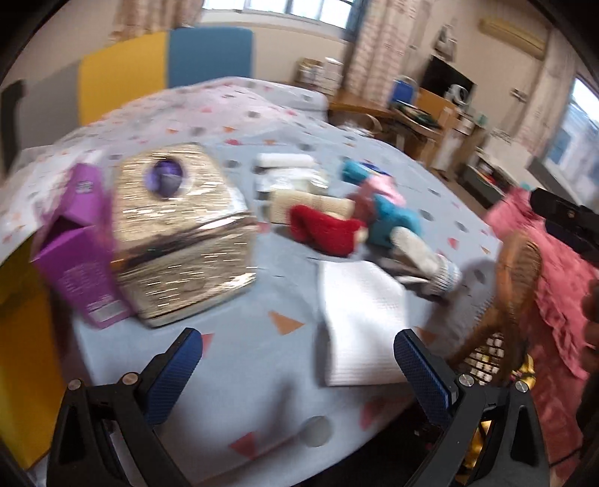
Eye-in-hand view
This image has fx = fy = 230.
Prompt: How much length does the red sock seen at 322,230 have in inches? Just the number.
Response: 3.5

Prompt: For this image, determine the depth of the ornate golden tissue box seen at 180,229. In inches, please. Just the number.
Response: 5.6

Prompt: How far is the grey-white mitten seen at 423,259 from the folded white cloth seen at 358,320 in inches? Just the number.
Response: 4.3

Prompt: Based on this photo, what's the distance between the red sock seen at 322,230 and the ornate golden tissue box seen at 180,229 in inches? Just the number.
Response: 6.7

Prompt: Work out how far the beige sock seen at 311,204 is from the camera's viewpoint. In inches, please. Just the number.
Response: 11.6

